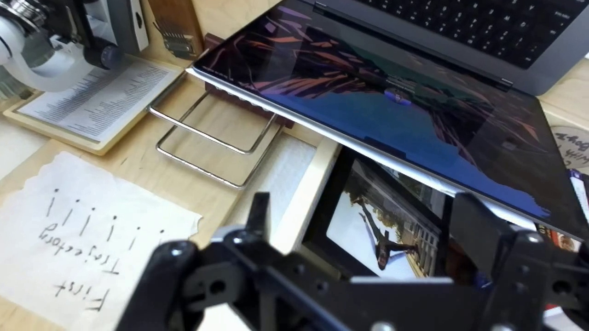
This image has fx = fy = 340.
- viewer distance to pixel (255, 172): 548mm
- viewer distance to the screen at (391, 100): 334mm
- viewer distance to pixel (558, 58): 392mm
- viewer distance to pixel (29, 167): 490mm
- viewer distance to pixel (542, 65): 405mm
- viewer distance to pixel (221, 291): 116mm
